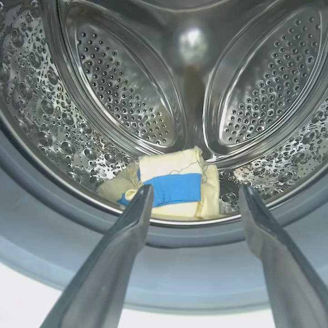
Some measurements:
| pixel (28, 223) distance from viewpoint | 0.182 m. |
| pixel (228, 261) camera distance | 0.173 m. |
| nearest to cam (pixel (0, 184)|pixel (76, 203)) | Pixel (0, 184). |
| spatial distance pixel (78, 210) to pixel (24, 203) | 0.041 m. |
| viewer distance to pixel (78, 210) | 0.213 m. |
